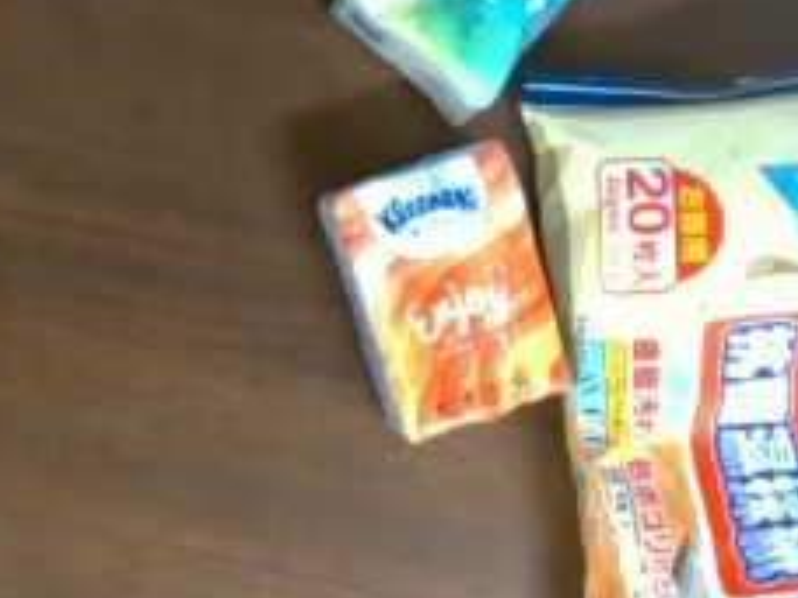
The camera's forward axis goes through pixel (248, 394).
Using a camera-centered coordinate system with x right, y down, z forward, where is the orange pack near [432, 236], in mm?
(50, -43, 311)
